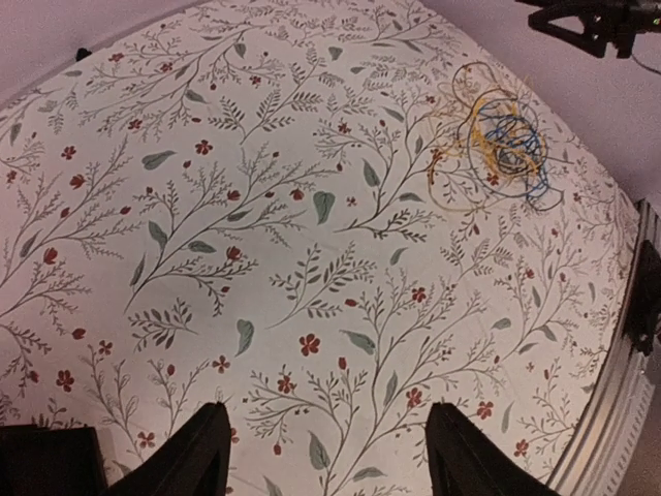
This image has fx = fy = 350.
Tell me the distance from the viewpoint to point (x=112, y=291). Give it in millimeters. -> 240 millimeters
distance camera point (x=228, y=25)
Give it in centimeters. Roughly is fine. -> 39 centimeters
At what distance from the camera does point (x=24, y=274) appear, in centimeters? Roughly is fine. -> 22 centimeters
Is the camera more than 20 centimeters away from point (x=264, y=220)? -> yes
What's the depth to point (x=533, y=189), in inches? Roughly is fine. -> 15 inches
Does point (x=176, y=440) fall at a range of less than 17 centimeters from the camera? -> yes
